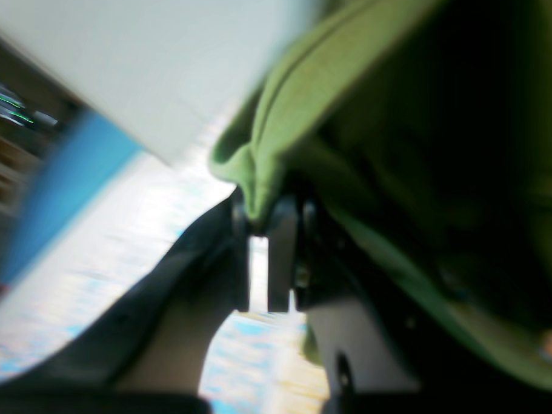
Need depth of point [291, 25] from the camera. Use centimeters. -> 56.8 centimeters
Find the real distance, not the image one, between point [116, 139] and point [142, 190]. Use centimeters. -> 41.7 centimeters
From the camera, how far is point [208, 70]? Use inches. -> 22.0 inches
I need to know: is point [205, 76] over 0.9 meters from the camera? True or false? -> False
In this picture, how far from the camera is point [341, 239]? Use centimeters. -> 8.4 centimeters
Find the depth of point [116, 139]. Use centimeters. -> 99.6 centimeters
